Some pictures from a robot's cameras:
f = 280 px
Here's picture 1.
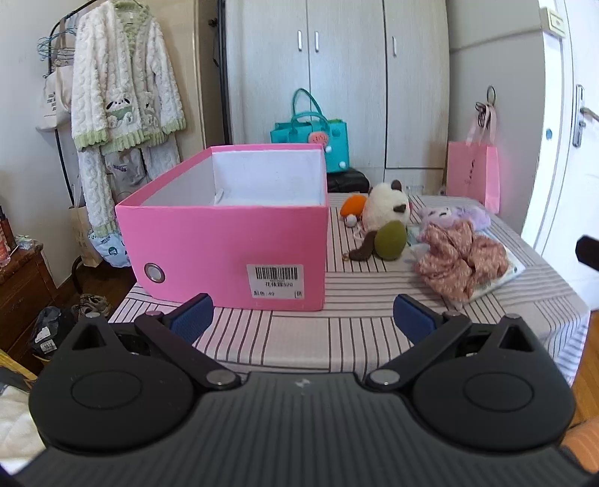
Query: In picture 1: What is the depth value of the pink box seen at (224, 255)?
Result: Around 23.8 cm.
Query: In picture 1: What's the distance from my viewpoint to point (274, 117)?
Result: That's 115.6 cm.
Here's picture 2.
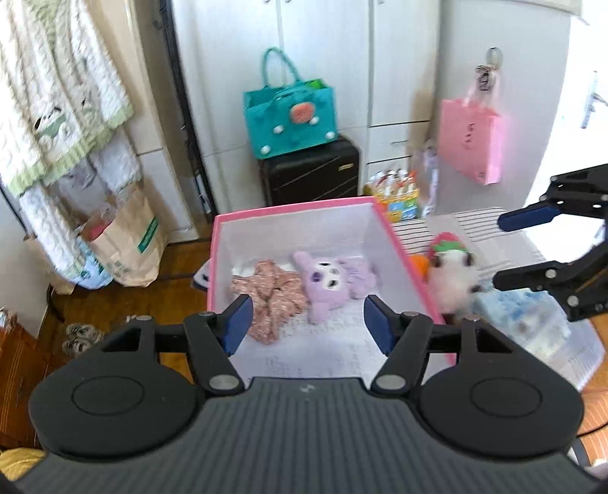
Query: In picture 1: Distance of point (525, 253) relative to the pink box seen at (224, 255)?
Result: That's roughly 43.9 cm.
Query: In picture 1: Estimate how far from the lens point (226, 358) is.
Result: Around 21.3 cm.
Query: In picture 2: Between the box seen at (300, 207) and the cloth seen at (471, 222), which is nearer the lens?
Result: Should be the box.
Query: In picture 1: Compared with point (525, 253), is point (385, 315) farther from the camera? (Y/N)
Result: N
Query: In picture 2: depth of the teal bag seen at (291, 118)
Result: Roughly 85.3 cm from the viewpoint.
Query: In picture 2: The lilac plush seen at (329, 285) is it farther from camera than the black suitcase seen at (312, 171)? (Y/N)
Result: N
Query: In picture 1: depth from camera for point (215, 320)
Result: Looks like 25.4 cm.
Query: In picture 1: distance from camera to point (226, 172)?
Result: Somewhere near 49.5 cm.
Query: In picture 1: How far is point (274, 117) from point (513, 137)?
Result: Close to 98.4 cm.
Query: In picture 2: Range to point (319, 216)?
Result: 36.9 cm, roughly.
